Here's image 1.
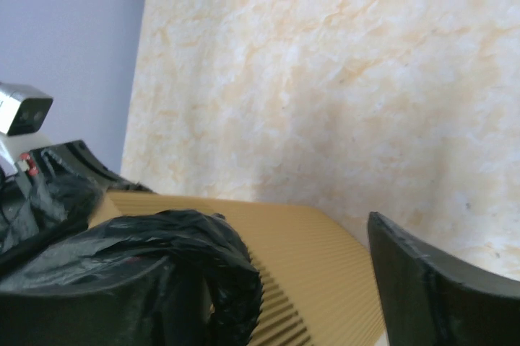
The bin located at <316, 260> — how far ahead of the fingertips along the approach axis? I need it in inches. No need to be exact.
Approx. 2 inches.

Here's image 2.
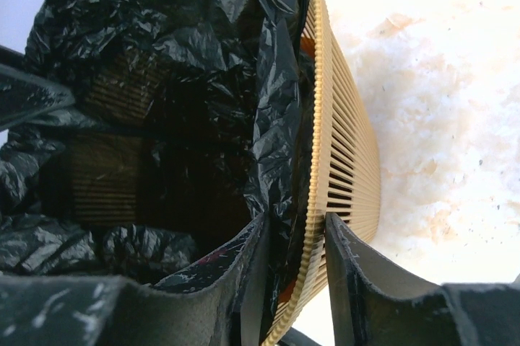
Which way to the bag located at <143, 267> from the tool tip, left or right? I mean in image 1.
The bag located at <143, 267>? left.

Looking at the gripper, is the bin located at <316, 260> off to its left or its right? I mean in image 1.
I'm going with right.

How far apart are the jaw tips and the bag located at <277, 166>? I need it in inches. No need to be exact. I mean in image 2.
About 1 inch from the bag located at <277, 166>.

